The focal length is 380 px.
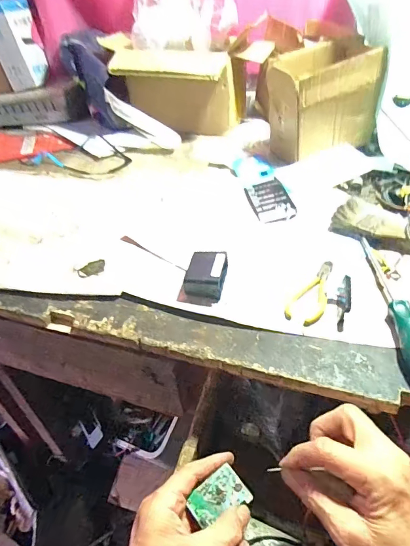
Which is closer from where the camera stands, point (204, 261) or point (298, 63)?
point (204, 261)

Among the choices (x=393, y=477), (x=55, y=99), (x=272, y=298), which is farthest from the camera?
(x=55, y=99)

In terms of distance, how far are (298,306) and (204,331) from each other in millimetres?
104

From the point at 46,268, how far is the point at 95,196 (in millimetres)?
177

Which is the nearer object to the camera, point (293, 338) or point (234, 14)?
point (293, 338)

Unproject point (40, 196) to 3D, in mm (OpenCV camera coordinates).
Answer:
(-270, -125, 621)

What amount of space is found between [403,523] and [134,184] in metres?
0.553

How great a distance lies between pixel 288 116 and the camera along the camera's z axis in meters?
0.569

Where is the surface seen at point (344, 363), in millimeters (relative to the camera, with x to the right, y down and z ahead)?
(130, 84, 353)

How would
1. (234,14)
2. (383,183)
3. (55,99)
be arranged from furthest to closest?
(55,99)
(234,14)
(383,183)

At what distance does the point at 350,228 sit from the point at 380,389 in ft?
0.719

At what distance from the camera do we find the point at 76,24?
0.796m

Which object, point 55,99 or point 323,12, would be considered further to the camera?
point 55,99

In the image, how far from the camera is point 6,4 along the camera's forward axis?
73.3 centimetres

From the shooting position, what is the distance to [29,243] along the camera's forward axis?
52.8cm

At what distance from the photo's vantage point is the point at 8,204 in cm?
60.7

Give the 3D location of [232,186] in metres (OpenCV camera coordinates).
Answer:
(0.043, -0.134, 0.587)

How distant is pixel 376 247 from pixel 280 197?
15.2 centimetres

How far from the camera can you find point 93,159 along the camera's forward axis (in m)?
0.690

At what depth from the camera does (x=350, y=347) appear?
0.364 m

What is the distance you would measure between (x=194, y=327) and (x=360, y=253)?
22.4cm

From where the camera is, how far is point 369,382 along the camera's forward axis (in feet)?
1.102

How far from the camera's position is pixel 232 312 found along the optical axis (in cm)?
40.6
